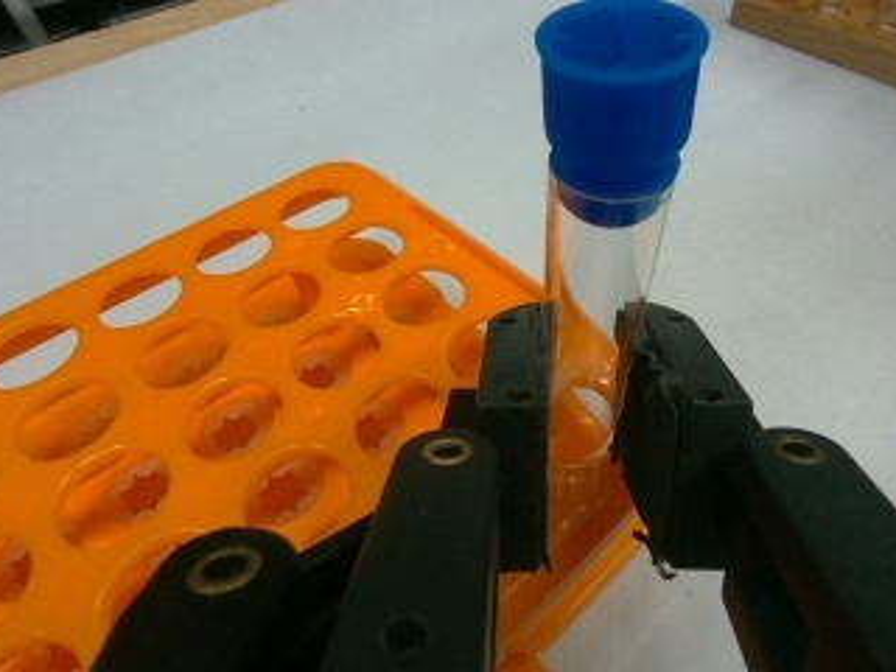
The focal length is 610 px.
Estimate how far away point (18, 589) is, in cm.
9.9
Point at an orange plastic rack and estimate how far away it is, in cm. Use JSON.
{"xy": [194, 399], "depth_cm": 11.7}
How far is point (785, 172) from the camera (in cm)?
24.1
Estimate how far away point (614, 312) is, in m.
0.073
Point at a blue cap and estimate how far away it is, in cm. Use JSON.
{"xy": [623, 49], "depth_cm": 5.3}
